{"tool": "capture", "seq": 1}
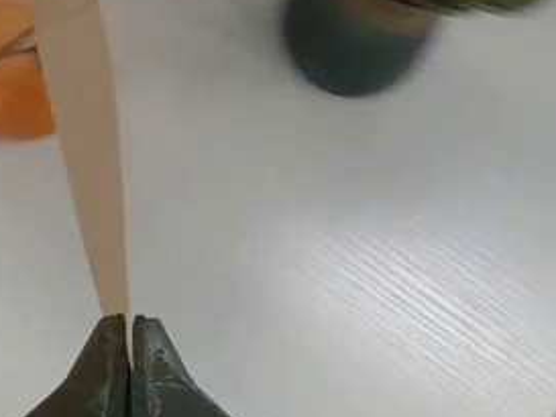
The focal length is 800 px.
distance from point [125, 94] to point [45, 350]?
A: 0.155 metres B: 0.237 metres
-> A: 0.155 metres
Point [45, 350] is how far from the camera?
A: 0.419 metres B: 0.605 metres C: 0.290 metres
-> A: 0.419 metres
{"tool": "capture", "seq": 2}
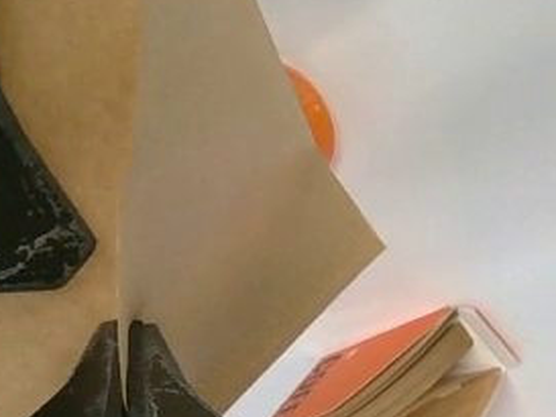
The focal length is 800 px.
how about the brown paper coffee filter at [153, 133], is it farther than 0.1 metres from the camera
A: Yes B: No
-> A: Yes
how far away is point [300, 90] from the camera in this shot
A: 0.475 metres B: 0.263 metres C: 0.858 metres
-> A: 0.475 metres
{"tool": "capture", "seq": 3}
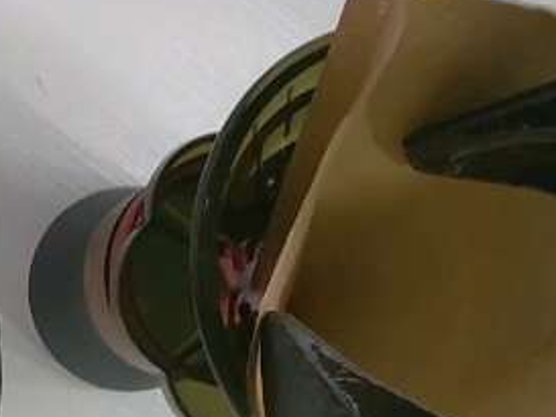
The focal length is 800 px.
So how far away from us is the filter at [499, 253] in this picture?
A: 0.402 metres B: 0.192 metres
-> B: 0.192 metres
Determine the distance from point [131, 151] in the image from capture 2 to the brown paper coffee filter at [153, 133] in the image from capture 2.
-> 0.006 metres
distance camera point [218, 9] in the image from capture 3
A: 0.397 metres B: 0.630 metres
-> A: 0.397 metres
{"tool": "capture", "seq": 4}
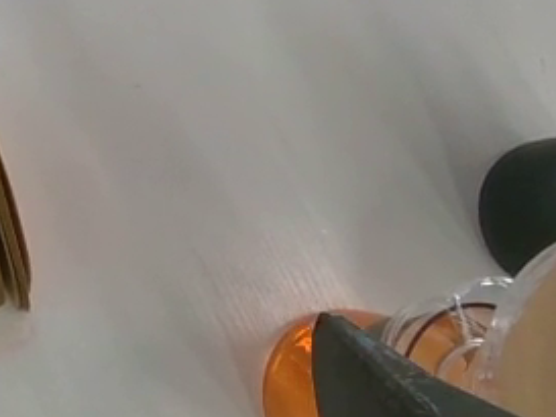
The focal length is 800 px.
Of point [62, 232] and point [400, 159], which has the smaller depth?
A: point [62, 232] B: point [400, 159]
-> A: point [62, 232]
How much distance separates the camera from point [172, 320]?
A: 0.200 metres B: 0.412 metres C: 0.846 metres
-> B: 0.412 metres
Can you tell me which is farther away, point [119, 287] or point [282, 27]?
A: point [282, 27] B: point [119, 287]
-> A: point [282, 27]
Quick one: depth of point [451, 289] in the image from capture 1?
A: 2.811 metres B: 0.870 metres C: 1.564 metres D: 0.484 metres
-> D: 0.484 metres
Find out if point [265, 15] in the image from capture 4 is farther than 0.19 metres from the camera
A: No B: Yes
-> B: Yes
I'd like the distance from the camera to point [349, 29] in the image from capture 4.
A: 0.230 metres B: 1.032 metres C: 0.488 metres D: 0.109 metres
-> C: 0.488 metres
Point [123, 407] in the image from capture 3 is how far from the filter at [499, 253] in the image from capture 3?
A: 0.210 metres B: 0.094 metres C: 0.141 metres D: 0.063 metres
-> A: 0.210 metres
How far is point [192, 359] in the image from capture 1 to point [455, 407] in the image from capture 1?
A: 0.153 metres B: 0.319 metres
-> A: 0.153 metres
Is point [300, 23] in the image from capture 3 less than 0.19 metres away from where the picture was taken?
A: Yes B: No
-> B: No
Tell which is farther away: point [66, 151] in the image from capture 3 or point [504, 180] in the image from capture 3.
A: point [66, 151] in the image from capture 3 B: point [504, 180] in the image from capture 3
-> A: point [66, 151] in the image from capture 3
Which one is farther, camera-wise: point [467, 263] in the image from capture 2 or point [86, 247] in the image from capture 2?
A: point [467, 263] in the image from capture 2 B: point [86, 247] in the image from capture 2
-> A: point [467, 263] in the image from capture 2
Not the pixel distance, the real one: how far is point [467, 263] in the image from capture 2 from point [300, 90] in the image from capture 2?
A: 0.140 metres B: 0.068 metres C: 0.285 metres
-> A: 0.140 metres
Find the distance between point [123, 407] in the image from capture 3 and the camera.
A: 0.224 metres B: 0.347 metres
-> B: 0.347 metres
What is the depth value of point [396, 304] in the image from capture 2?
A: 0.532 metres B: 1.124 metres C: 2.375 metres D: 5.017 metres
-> A: 0.532 metres
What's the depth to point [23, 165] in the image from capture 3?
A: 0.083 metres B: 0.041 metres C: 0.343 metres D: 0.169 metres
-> C: 0.343 metres
